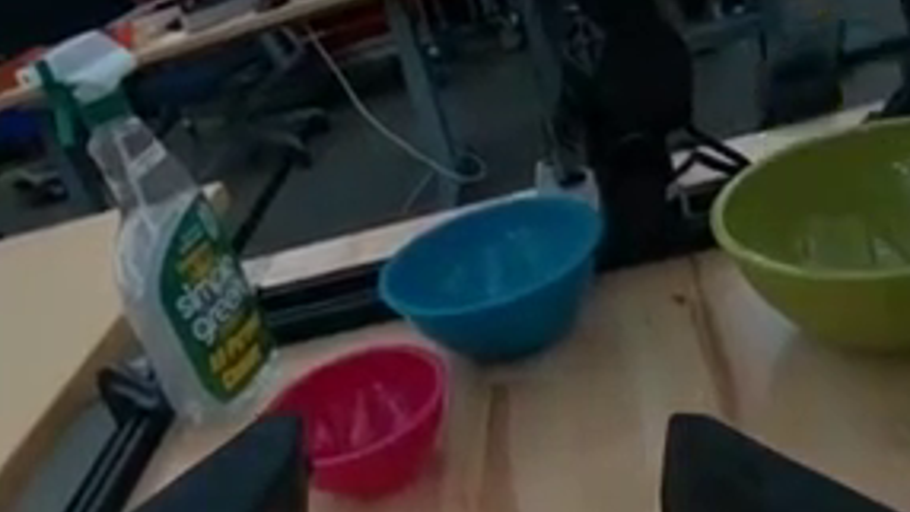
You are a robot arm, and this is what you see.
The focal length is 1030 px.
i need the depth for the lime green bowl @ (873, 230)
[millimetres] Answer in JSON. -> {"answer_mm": 624}
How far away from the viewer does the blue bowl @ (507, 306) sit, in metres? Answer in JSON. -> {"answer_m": 0.63}
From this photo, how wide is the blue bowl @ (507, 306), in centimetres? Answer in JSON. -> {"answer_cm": 14}
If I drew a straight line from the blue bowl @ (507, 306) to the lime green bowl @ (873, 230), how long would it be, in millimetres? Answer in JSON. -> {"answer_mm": 227}
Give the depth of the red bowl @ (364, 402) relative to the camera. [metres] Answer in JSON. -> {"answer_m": 0.64}
